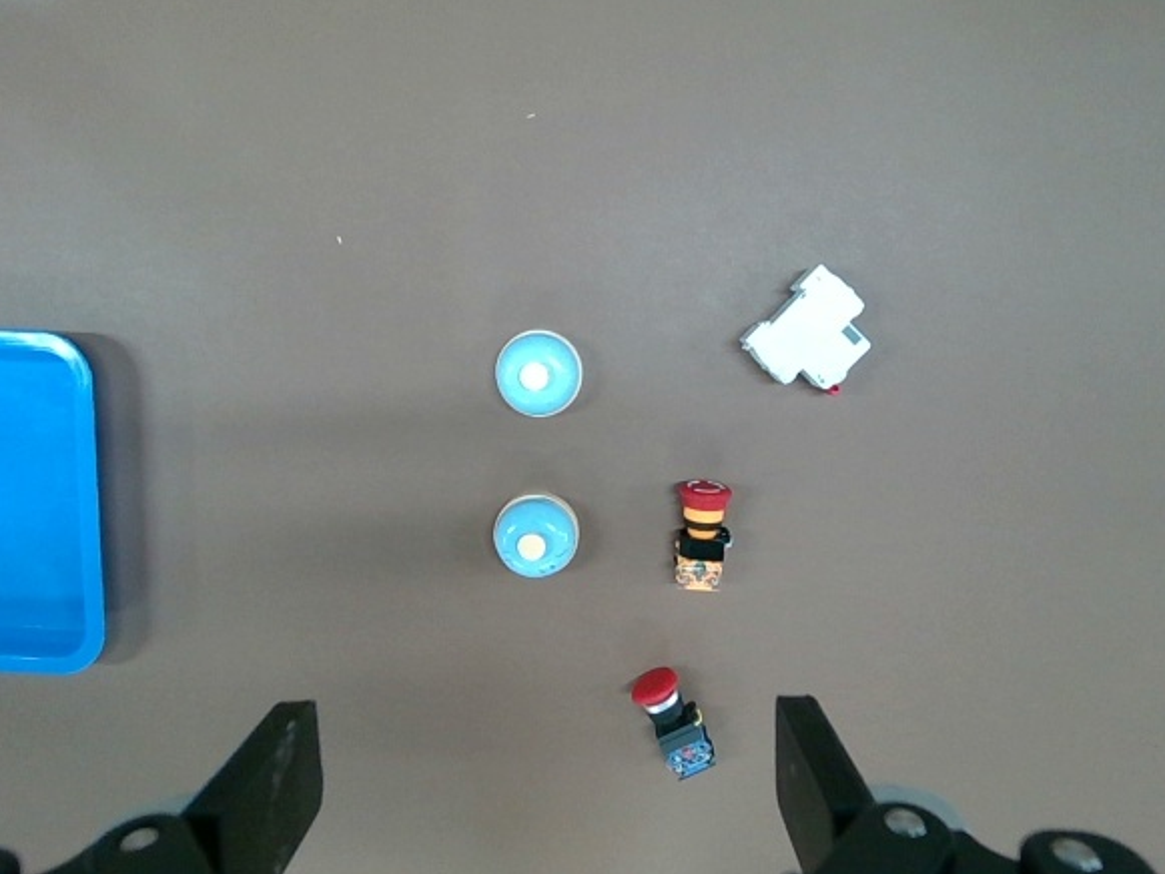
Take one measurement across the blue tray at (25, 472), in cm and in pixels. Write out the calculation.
Actual span ≈ 26.2 cm
Opposite edges: (28, 333), (28, 670)
Span in the image = 670 − 333 = 337 px
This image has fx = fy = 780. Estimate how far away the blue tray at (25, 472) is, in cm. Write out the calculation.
Depth = focal length × actual span / span in the image = 780 × 26.2 / 337 = 60.6 cm
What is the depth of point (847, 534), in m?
0.585
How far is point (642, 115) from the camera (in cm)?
55.1
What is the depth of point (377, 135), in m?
0.560
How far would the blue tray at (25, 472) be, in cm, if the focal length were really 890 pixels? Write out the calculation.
Depth = focal length × actual span / span in the image = 890 × 26.2 / 337 = 69.2 cm
